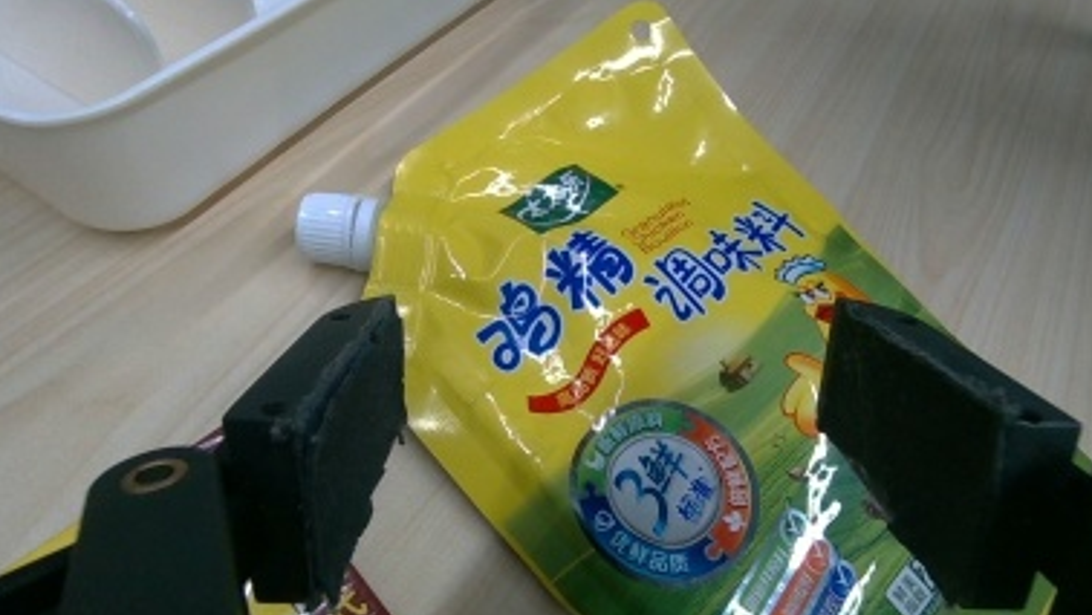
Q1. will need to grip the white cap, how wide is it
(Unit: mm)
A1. 20 mm

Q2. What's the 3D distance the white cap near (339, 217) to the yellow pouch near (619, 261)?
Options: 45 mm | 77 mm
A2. 77 mm

